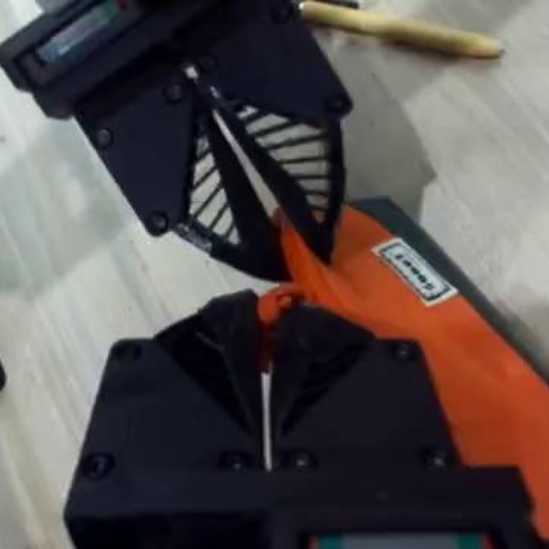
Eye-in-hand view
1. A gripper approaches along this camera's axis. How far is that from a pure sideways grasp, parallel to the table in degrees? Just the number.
66
